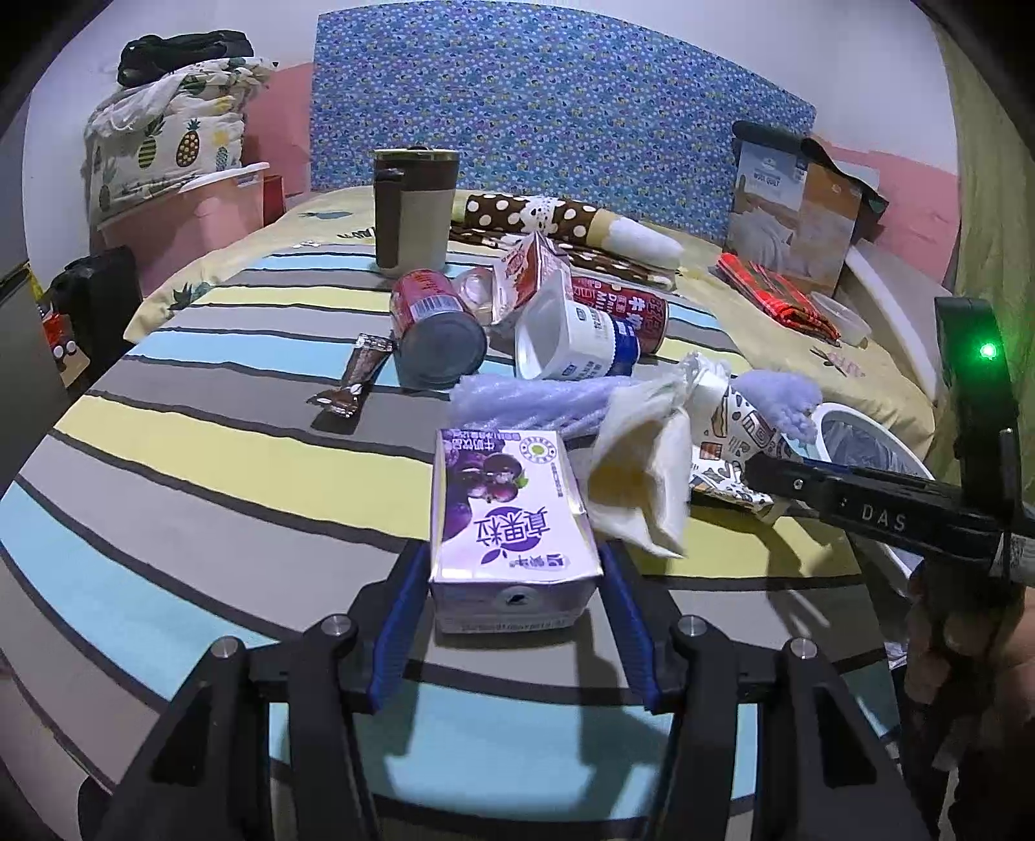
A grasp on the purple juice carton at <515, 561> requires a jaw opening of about 0.05 metres.
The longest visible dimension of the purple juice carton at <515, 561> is 0.07 metres.
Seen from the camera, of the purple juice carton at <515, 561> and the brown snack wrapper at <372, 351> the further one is the brown snack wrapper.
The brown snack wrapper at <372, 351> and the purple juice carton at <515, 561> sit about 0.19 metres from each other.
